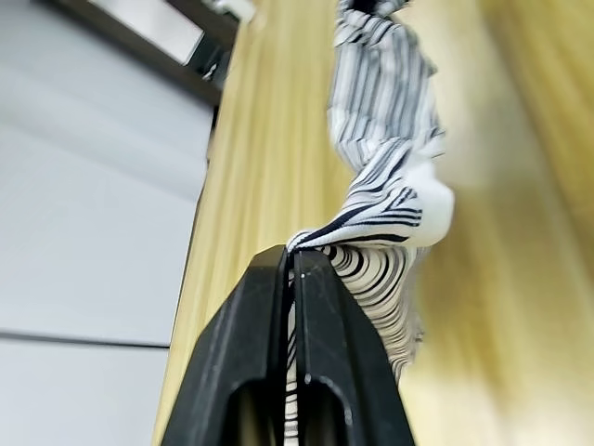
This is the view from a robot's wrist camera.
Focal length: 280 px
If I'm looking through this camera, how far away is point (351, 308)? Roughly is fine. 65 mm
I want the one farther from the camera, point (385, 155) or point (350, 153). point (350, 153)
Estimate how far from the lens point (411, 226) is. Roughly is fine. 105 mm
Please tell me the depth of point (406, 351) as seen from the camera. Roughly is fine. 156 mm
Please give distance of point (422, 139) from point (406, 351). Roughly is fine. 127 mm
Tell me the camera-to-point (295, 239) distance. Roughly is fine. 92 mm
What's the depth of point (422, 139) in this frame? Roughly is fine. 176 mm
